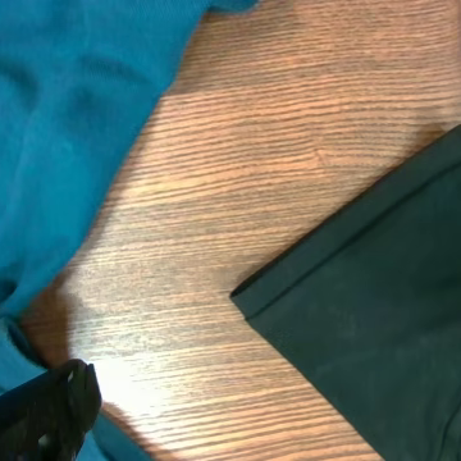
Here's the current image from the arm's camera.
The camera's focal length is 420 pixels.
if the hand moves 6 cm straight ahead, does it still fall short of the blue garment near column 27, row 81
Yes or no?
yes
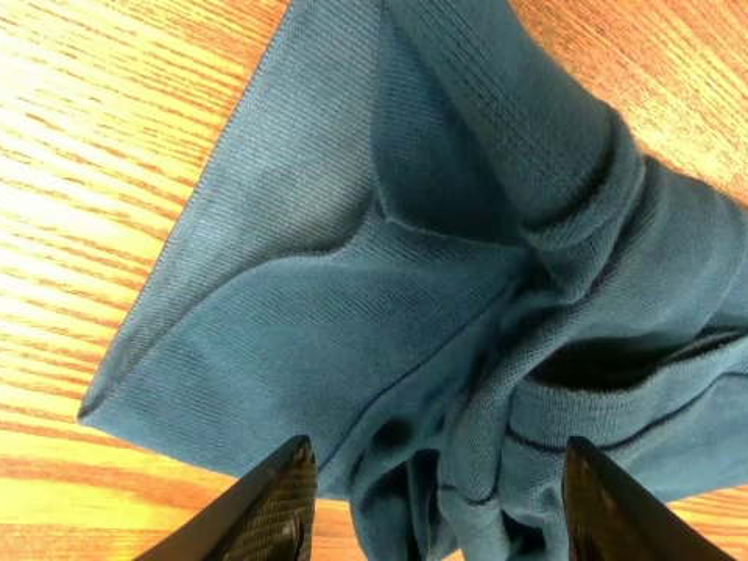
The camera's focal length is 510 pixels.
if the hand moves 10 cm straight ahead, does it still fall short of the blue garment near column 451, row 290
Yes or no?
no
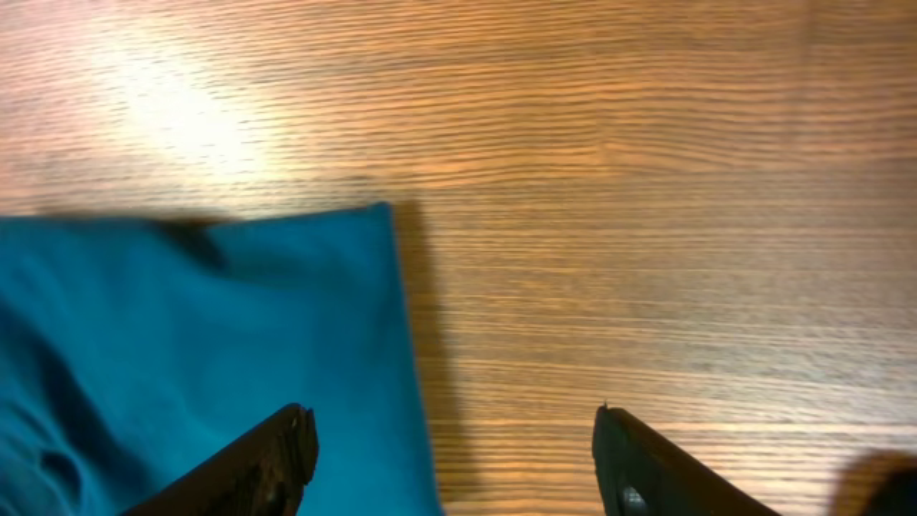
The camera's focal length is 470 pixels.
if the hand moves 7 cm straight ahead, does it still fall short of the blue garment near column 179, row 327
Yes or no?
yes
